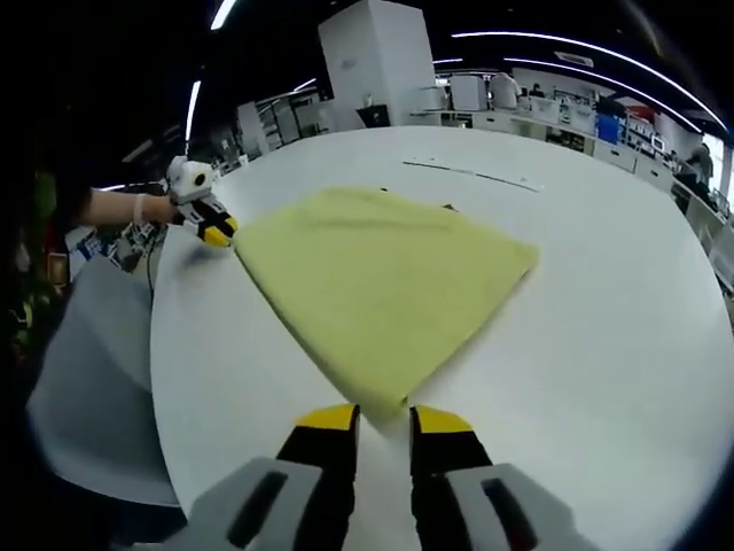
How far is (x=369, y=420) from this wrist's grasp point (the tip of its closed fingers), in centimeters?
2.6

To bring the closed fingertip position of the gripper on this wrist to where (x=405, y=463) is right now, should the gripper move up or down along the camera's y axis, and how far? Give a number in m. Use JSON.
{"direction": "down", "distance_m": 0.035}

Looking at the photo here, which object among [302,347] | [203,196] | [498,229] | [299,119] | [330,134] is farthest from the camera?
[299,119]

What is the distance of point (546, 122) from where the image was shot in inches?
51.43

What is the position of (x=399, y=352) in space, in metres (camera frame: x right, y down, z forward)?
(0.013, 0.040, 0.154)

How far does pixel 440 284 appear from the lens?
0.626 ft

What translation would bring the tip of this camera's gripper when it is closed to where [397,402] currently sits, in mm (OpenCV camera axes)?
(-1, 9, 3)

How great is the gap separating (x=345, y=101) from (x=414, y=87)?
93.1 centimetres

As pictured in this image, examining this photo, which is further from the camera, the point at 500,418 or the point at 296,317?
the point at 296,317

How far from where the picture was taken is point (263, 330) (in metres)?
0.191

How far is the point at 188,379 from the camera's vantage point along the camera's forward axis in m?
0.162

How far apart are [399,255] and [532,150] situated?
62.2 centimetres

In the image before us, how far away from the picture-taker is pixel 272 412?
0.445ft

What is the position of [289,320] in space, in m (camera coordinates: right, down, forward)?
(-0.076, 0.024, 0.193)

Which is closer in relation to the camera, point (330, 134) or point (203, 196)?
point (203, 196)

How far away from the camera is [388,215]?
11.48 inches

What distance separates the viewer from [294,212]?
361 millimetres

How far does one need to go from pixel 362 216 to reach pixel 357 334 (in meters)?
0.184

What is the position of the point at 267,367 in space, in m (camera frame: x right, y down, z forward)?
(-0.085, 0.057, 0.163)

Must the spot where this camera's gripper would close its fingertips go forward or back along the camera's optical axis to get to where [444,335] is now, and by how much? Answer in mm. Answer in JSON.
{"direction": "forward", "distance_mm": 30}

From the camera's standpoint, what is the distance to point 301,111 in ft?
14.546

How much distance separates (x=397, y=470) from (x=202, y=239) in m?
0.399

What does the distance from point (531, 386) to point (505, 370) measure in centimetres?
2.1

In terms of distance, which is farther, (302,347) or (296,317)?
(296,317)

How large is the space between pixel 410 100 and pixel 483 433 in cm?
327.0

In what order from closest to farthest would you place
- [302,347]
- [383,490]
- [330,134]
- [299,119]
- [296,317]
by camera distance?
[383,490] < [302,347] < [296,317] < [330,134] < [299,119]

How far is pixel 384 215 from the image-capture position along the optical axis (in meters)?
0.293
